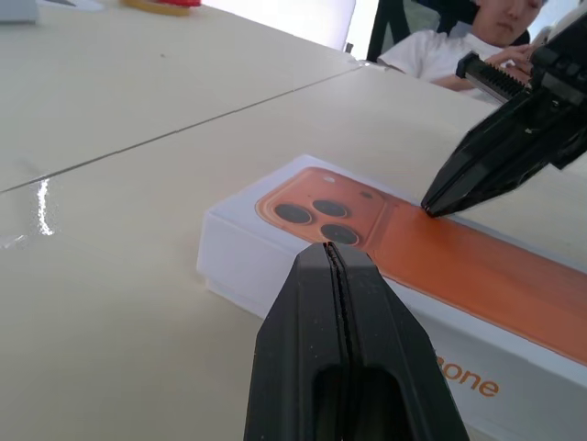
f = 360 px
(1) Along the viewing direction, how far away is the seated person located at (468, 37), in millimetres?
Solution: 996
(2) Tell me how far into the scene pixel (247, 294) sits, measured from the camera. Use millimetres.
Solution: 138
(3) Along the viewing direction, how far away is pixel (368, 187), in millimetres?
Solution: 184
(4) Need to know if pixel (509, 256) is further from the camera than pixel (436, 61).
Solution: No
(5) quick q: pixel (352, 177) under 400 mm from the cam?
Solution: Yes
(6) From where this photo was taken, how far away is pixel (472, 410), in millimetres?
Solution: 118
(7) What's the range from the camera to pixel (25, 188), in millimetres?
Solution: 171
